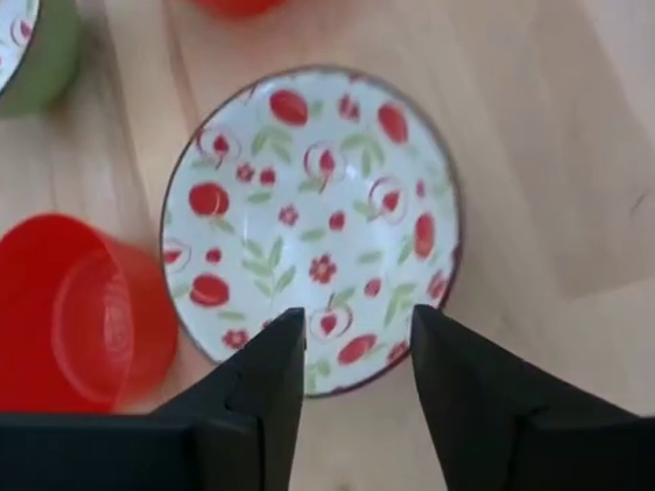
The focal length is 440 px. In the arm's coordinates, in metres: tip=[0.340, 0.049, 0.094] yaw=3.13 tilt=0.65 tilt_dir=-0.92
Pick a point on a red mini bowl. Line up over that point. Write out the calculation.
Red mini bowl: pixel (74, 326)
Spot straight below the gripper: (424, 315)
Gap right in the image: about -0.208 m
Gap up in the image: about -0.008 m
Image right, in the arm's axes = (cos(yaw), sin(yaw)) = (cos(3.13), sin(3.13)) = (-1.000, 0.012)
Image up, in the arm's axes = (-sin(yaw), cos(yaw)) = (-0.012, -1.000)
Move = gap right * image right + gap up * image up = -0.208 * (-1.000, 0.012) + (-0.008) * (-0.012, -1.000) = (0.208, 0.006) m
Target = tip + move = (0.340, 0.049) + (0.208, 0.006) = (0.548, 0.055) m
Length of the move = sqrt(0.208^2 + 0.006^2) = 0.208 m
Lined up before moving (within 0.02 m)? 0.208 >= 0.02, so no
